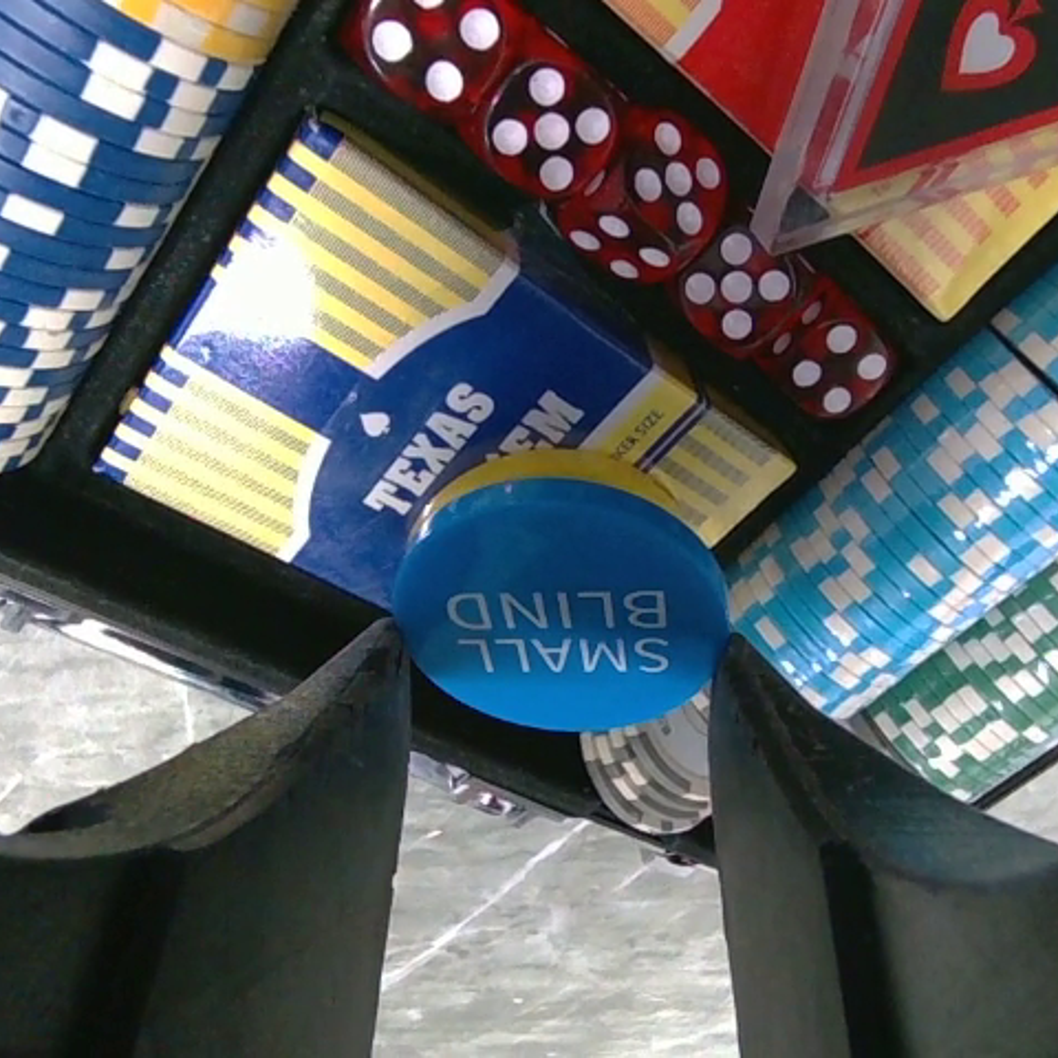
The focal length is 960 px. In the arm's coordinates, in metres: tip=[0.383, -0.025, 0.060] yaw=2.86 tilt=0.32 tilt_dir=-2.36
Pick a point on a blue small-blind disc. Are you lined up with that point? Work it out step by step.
Blue small-blind disc: at (558, 591)
Spot straight below the gripper: (569, 646)
Offset right in the picture ≈ -0.003 m
Offset up in the picture ≈ 0.016 m
Picture right, in the arm's axes = (cos(yaw), sin(yaw)) = (cos(2.86), sin(2.86)) = (-0.961, 0.278)
Picture up, in the arm's axes = (-sin(yaw), cos(yaw)) = (-0.278, -0.961)
Move = offset right × picture right + offset up × picture up = -0.003 × (-0.961, 0.278) + 0.016 × (-0.278, -0.961) = (-0.002, -0.016) m
Target = tip + move = (0.383, -0.025) + (-0.002, -0.016) = (0.381, -0.041) m
Length of the move = √((-0.002)² + (-0.016)²) = 0.016 m
Lined up (within 0.02 m)? 0.016 < 0.02, so yes
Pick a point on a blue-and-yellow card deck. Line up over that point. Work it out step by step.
Blue-and-yellow card deck: at (382, 375)
Spot straight below the gripper: (569, 646)
Offset right in the picture ≈ -0.025 m
Offset up in the picture ≈ 0.039 m
Picture right, in the arm's axes = (cos(yaw), sin(yaw)) = (cos(2.86), sin(2.86)) = (-0.961, 0.278)
Picture up, in the arm's axes = (-sin(yaw), cos(yaw)) = (-0.278, -0.961)
Move = offset right × picture right + offset up × picture up = -0.025 × (-0.961, 0.278) + 0.039 × (-0.278, -0.961) = (0.013, -0.044) m
Target = tip + move = (0.383, -0.025) + (0.013, -0.044) = (0.396, -0.069) m
Length of the move = √(0.013² + (-0.044)²) = 0.046 m
Already lined up (within 0.02 m)? 0.046 ≥ 0.02, so no
